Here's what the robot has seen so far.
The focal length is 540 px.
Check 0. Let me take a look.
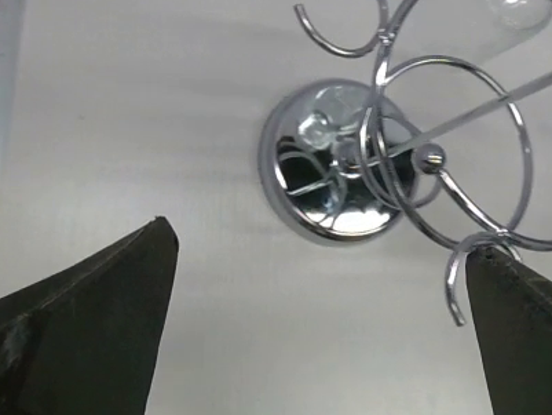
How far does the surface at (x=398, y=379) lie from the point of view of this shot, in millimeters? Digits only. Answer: 473
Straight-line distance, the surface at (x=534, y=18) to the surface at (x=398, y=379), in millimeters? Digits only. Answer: 319
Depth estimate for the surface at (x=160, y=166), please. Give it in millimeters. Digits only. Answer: 438
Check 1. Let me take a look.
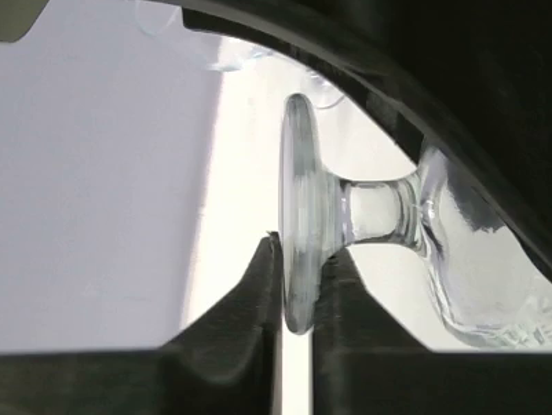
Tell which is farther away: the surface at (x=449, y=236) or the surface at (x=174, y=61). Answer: surface at (x=174, y=61)
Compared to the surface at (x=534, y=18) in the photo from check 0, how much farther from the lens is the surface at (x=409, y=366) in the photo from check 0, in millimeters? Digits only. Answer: 173
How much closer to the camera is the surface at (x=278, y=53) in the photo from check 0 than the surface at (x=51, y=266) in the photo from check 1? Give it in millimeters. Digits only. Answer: 87
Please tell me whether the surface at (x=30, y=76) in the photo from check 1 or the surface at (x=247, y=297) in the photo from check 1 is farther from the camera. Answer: surface at (x=30, y=76) in the photo from check 1
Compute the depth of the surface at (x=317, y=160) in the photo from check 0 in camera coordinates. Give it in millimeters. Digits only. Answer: 459
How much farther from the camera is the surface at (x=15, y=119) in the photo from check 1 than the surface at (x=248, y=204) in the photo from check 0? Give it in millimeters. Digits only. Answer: 76
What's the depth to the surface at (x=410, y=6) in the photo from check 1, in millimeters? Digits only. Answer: 71
